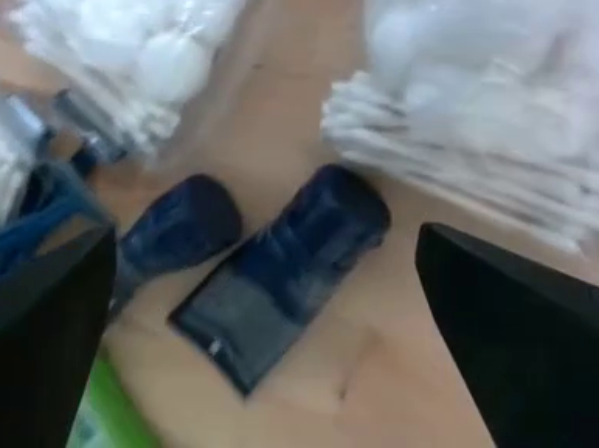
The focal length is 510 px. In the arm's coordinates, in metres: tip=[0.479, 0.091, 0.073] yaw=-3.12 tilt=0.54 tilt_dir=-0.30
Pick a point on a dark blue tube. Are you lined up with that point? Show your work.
Dark blue tube: pixel (283, 270)
Where the gripper would land: (349, 199)
Error right in the image ≈ -0.021 m
Error up in the image ≈ -0.027 m
Image right, in the arm's axes = (cos(yaw), sin(yaw)) = (cos(-3.12), sin(-3.12)) = (-1.000, -0.022)
Image up, in the arm's axes = (-sin(yaw), cos(yaw)) = (0.022, -1.000)
Move = error right * image right + error up * image up = -0.021 * (-1.000, -0.022) + (-0.027) * (0.022, -1.000) = (0.020, 0.027) m
Target = tip + move = (0.479, 0.091) + (0.020, 0.027) = (0.499, 0.118) m
Length of the move = sqrt(0.020^2 + 0.027^2) = 0.034 m
Lined up (within 0.02 m)? 0.034 >= 0.02, so no
